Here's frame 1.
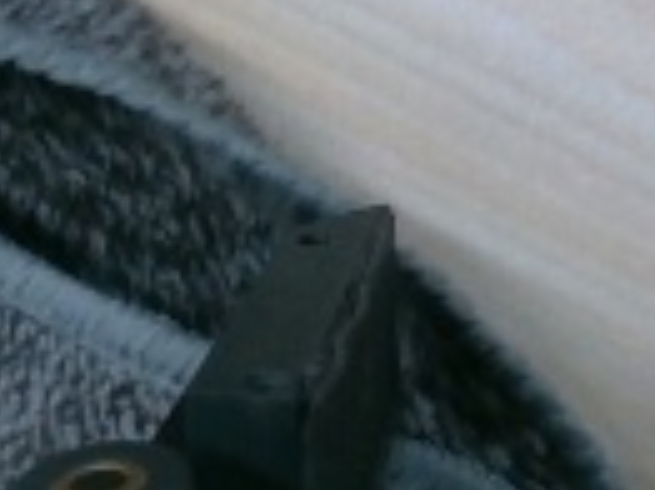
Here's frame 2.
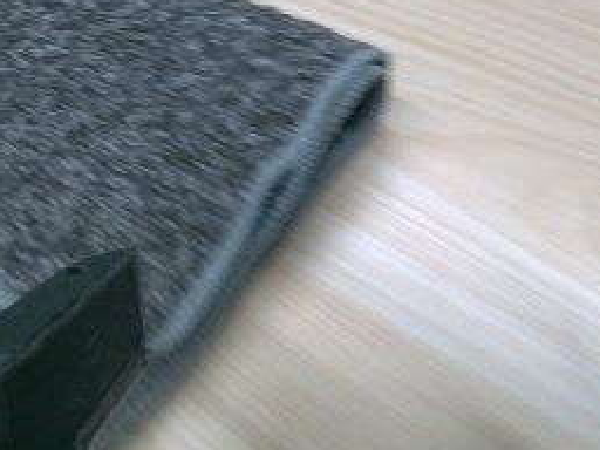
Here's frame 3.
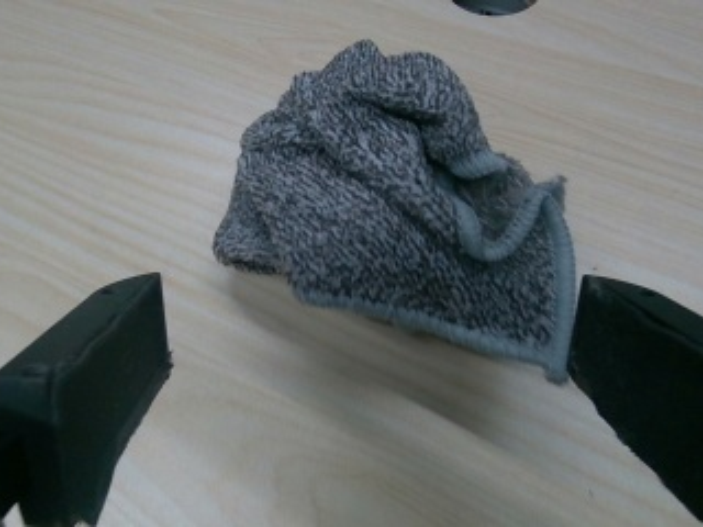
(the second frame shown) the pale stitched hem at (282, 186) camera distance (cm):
13.7
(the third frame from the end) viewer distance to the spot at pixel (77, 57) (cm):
10.9
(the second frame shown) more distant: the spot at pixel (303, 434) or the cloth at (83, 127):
cloth at (83, 127)
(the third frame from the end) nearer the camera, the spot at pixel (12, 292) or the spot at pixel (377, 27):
spot at pixel (12, 292)
